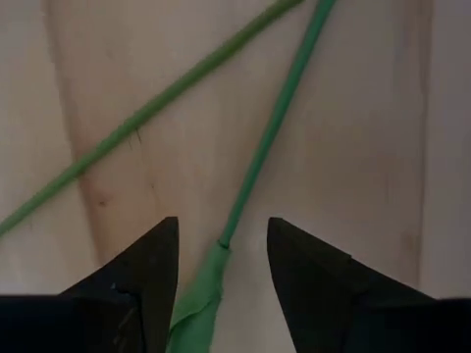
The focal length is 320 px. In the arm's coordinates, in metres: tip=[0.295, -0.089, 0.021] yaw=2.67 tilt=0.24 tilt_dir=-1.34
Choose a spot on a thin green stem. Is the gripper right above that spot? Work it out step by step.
Thin green stem: pixel (265, 148)
Going straight down, the gripper lands at: (231, 217)
Offset right in the picture ≈ 0.012 m
Offset up in the picture ≈ 0.029 m
Picture right, in the arm's axes = (cos(yaw), sin(yaw)) = (cos(2.67), sin(2.67)) = (-0.891, 0.454)
Picture up, in the arm's axes = (-sin(yaw), cos(yaw)) = (-0.454, -0.891)
Move = offset right × picture right + offset up × picture up = 0.012 × (-0.891, 0.454) + 0.029 × (-0.454, -0.891) = (-0.024, -0.020) m
Goal = tip + move = (0.295, -0.089) + (-0.024, -0.020) = (0.271, -0.109) m
Distance to move = √((-0.024)² + (-0.020)²) = 0.031 m
Lined up (within 0.02 m)? 0.031 ≥ 0.02, so no
